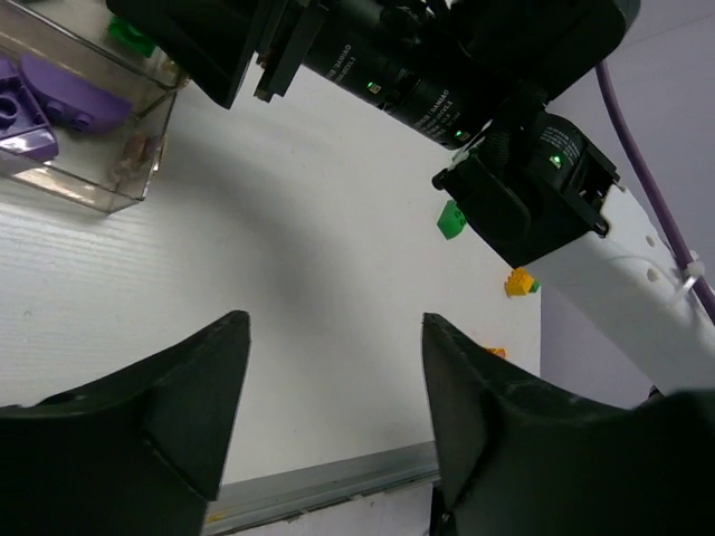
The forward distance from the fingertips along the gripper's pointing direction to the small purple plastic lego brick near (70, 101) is 17.1 cm.
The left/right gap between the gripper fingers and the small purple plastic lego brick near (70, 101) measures 16.9 cm to the left.
